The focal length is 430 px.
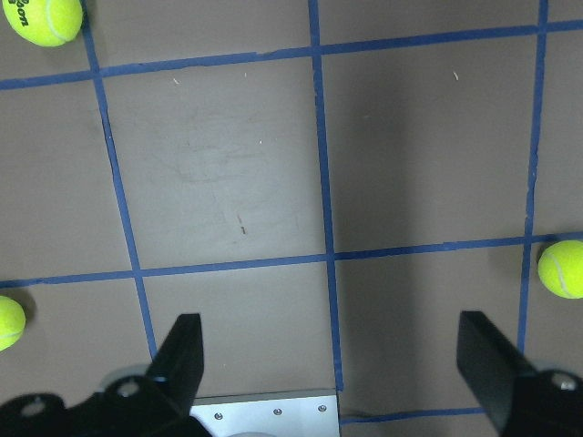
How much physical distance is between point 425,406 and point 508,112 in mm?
395

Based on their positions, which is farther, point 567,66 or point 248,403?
point 248,403

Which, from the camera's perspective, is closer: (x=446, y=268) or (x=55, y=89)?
(x=55, y=89)

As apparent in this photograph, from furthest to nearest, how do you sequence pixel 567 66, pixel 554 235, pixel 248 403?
pixel 248 403 → pixel 554 235 → pixel 567 66

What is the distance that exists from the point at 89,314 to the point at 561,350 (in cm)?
61.3

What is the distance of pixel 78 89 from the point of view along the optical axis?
1.519 ft

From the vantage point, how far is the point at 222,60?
1.494 ft

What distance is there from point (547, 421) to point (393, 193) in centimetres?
42.5

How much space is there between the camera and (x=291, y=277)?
52.7cm

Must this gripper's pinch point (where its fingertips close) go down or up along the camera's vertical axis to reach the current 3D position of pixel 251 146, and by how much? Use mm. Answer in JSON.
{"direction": "up", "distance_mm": 119}

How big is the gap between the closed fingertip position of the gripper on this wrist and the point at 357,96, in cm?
35.5

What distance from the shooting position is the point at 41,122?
473mm

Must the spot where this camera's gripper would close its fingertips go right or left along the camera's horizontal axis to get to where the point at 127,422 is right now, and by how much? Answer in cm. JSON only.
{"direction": "left", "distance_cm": 4.6}

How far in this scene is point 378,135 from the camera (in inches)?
18.83

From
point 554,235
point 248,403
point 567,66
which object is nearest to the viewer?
point 567,66

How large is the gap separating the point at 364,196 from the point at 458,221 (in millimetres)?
117

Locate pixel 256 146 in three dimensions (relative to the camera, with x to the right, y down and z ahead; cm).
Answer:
(-4.8, -8.0, 48.1)

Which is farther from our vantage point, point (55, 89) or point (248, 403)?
point (248, 403)

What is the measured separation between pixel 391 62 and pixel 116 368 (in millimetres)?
511

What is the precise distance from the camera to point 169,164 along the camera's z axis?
1.596 ft

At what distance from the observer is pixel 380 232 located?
51.1 cm

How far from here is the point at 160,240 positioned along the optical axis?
513 mm

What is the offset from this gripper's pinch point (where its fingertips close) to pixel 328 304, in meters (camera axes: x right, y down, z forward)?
(0.026, 0.072, 0.378)

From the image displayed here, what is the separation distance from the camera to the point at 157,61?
45.5 cm

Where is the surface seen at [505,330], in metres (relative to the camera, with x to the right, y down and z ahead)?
(0.266, 0.147, 0.549)

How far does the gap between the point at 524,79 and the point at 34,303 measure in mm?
639

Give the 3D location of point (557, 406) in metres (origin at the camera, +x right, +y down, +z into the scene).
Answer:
(0.055, 0.040, 0.090)
